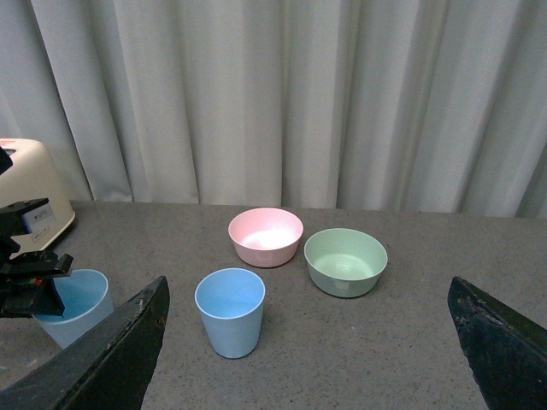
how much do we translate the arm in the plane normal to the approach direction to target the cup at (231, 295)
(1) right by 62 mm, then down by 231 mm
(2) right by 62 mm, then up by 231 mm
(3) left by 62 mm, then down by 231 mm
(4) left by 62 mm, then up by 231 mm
(3)
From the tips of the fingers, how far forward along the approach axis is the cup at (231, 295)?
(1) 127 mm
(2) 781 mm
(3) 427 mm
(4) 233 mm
(4)
